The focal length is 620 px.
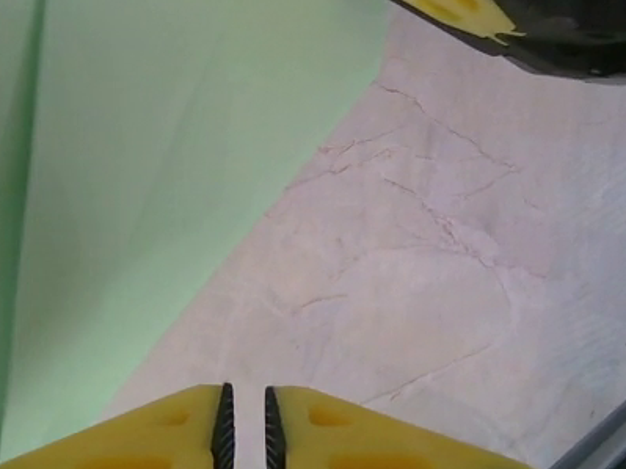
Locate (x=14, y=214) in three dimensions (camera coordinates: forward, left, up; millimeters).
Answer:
(99, 50, 3)

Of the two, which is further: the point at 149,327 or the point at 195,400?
the point at 149,327

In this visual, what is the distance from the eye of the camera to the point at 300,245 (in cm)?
15.5

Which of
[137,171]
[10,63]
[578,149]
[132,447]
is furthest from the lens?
[578,149]

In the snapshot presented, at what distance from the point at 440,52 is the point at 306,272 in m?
0.076

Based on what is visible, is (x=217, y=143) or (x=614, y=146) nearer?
(x=217, y=143)

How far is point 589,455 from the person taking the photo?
396 mm

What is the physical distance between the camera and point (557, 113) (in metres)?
0.251

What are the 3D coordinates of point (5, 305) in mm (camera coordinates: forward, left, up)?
(102, 53, -12)

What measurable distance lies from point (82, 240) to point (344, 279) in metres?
0.081

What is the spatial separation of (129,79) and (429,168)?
0.352 ft

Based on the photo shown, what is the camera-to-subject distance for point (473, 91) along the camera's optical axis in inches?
7.83

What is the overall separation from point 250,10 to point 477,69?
9.8 cm

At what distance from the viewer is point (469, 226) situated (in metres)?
0.218

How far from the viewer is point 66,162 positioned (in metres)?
0.103

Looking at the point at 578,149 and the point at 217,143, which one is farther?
the point at 578,149

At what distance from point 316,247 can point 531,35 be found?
0.074m

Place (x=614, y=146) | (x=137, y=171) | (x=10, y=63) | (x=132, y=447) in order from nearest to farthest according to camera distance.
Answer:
(x=132, y=447)
(x=10, y=63)
(x=137, y=171)
(x=614, y=146)

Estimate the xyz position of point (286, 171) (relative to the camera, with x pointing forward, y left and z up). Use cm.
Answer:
(14.5, 0.6, 1.5)

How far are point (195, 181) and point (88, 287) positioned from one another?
3.0 cm

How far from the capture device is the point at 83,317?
114 mm

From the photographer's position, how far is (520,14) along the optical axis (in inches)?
3.80

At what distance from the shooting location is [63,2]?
0.096 meters
